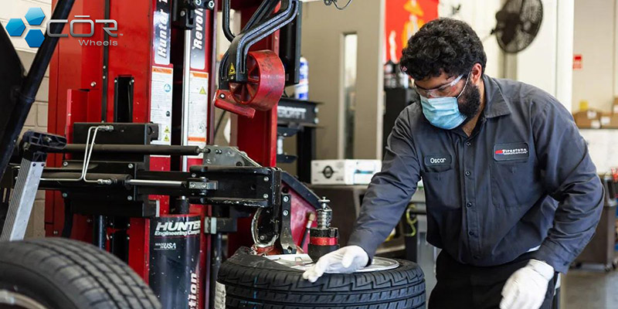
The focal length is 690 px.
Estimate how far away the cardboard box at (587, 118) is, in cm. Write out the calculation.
Endpoints: (572, 116), (601, 116)
True span ≈ 38.1 cm
Span in the image = 601 − 572 = 29 px
Distance = focal length × true span ÷ span in the image = 690 × 38.1 ÷ 29 = 906.5 cm
